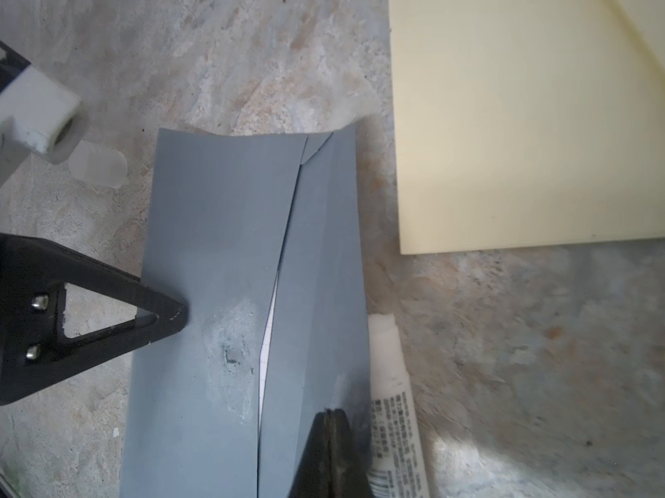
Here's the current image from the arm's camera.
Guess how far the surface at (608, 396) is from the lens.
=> Roughly 9.2 centimeters
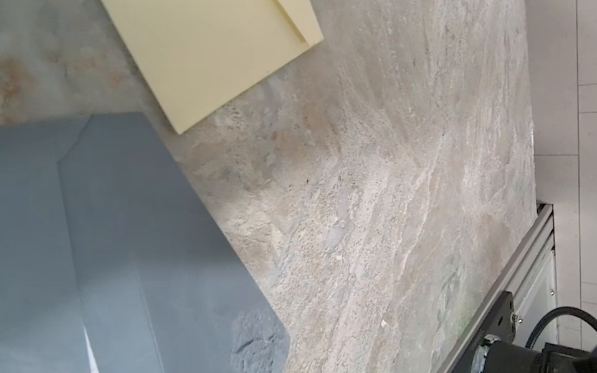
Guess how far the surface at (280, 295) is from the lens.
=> Roughly 25.4 centimeters
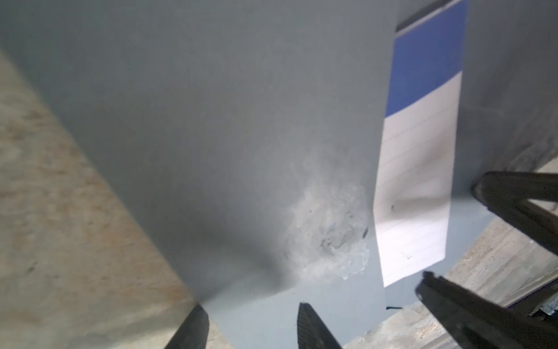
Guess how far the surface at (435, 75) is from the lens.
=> Roughly 8.1 centimeters
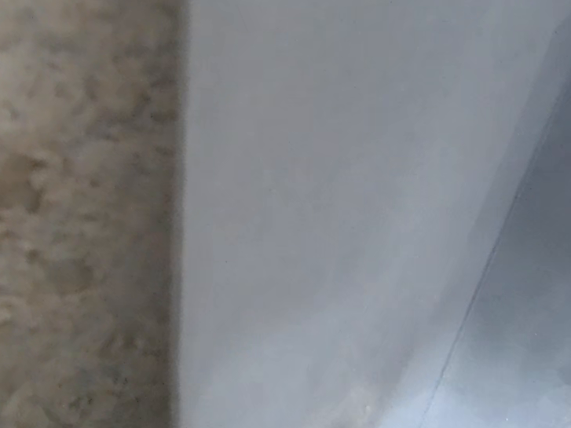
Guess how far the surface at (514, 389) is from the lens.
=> Roughly 15.2 centimeters
